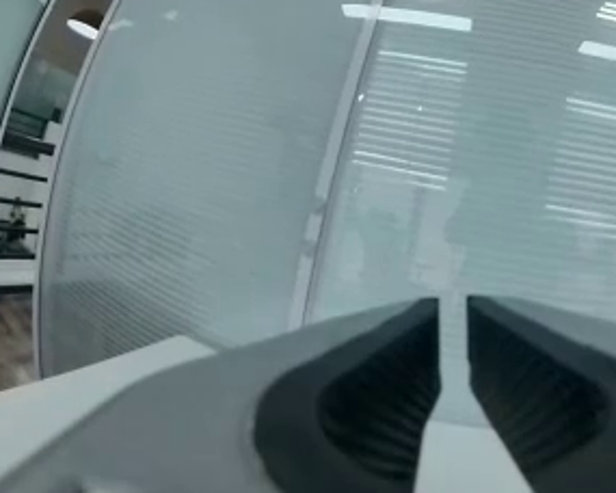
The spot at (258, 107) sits 0.823 m from the camera.
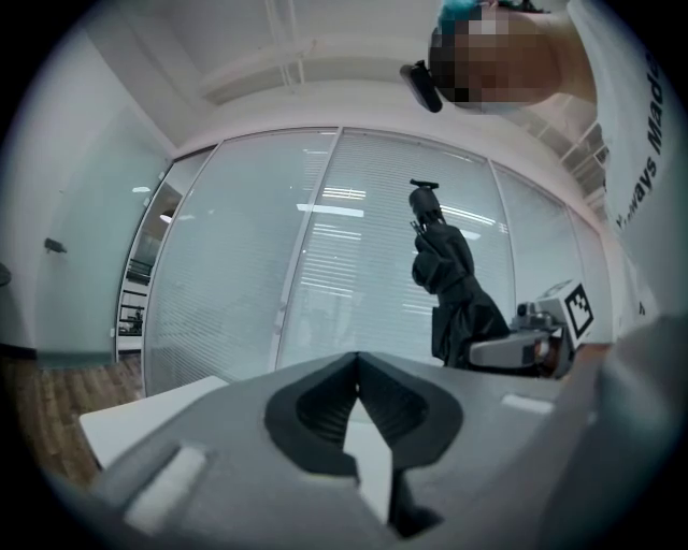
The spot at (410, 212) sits 0.749 m from the camera.
